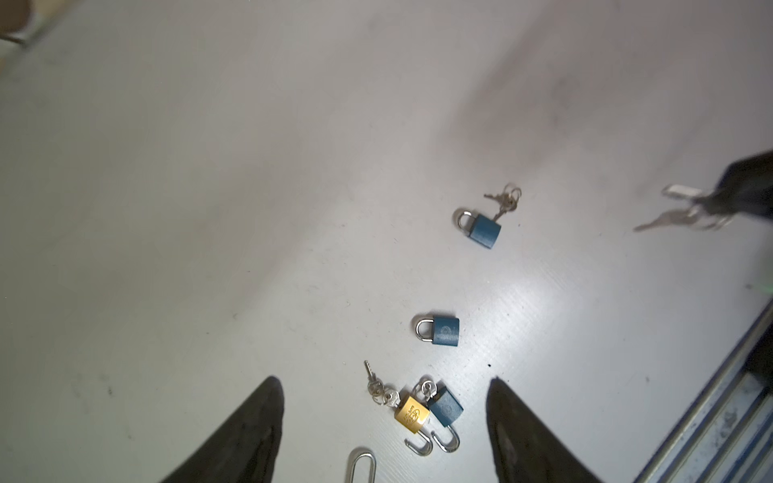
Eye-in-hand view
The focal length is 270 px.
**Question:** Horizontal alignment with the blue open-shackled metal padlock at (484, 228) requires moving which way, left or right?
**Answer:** right

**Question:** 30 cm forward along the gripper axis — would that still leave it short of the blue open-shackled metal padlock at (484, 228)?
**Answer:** no

